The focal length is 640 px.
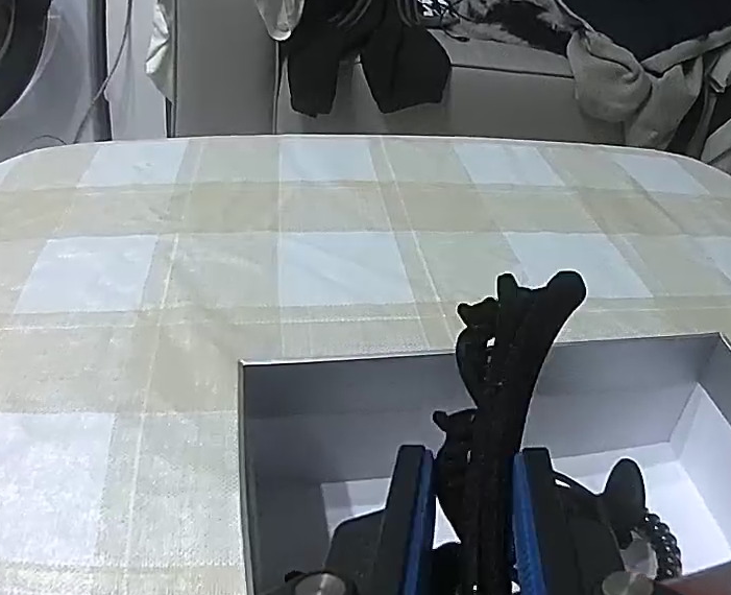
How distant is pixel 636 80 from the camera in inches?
42.03

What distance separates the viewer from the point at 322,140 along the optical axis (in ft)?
1.667

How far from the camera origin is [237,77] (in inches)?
40.01

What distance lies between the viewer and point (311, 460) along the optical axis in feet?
0.734

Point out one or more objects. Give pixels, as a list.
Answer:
- black corded bracelet (509, 370)

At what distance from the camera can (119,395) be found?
0.267 m

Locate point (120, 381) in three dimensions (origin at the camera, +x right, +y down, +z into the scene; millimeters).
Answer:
(-112, 37, 275)

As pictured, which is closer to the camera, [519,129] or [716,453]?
[716,453]

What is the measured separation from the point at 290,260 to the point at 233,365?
0.300ft

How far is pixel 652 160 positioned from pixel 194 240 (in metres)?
0.411

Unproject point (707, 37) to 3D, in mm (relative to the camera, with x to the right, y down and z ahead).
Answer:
(663, -531, 1076)

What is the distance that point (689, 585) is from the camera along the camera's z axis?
13.9 cm

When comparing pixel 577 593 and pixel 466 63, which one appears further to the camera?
pixel 466 63

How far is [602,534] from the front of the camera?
0.282ft

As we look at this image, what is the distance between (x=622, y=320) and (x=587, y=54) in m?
0.945

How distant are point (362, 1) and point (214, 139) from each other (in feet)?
2.481

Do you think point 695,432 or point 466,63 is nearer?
point 695,432

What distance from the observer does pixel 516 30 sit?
1.219 meters
